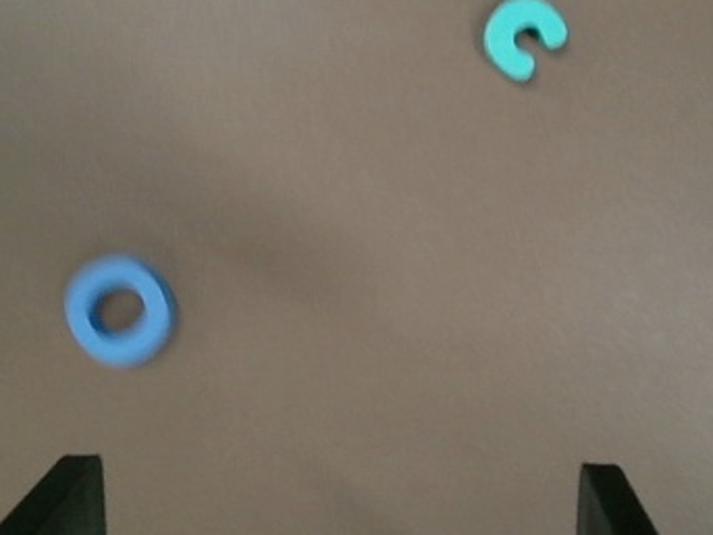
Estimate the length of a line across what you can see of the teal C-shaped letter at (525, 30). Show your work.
True span: about 2.6 cm
Opposite edges: (493, 63), (552, 4)
Span in pixels = sqrt((552 - 493)^2 + (63 - 4)^2) = 83 px
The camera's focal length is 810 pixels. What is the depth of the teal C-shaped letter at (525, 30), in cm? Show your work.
Depth = focal length * true span / span in pixels = 810 * 2.6 / 83 = 25.4 cm
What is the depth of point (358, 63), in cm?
26.1
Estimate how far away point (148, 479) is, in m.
0.266
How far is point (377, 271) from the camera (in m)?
0.264
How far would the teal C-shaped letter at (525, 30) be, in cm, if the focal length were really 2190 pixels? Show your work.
Depth = focal length * true span / span in pixels = 2190 * 2.6 / 83 = 68.6 cm
